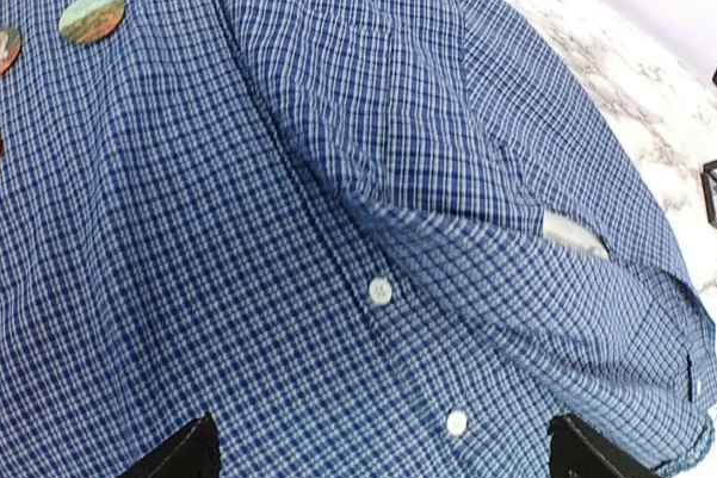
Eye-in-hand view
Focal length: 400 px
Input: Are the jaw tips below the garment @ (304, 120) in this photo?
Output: Yes.
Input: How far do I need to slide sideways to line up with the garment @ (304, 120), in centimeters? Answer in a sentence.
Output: Centering the tool tip on the garment @ (304, 120) calls for a sideways translation of 4.0 centimeters left.
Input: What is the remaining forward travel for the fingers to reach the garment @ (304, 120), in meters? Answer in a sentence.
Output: For the fingertips to be even with the garment @ (304, 120), the arm must advance 0.143 meters.
